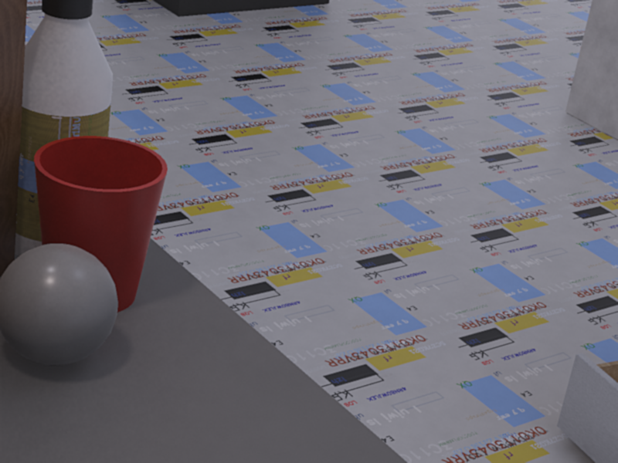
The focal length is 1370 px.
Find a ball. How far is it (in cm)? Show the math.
Position in the image: (56, 304)
Opposite edges: (59, 244), (59, 364)
Apparent size = 364 - 244 = 120 px
Real size ≈ 6.5 cm
Depth = focal length · real size / apparent size = 1370 · 6.5 / 120 = 74.2 cm
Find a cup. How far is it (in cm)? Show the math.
Position in the image: (101, 211)
Opposite edges: (39, 205), (150, 233)
Apparent size = √((150 - 39)² + (233 - 205)²) = 114 px
Real size ≈ 6.6 cm
Depth = focal length · real size / apparent size = 1370 · 6.6 / 114 = 79.3 cm
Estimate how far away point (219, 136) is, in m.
2.793
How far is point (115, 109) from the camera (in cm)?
284.7
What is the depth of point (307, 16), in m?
3.587
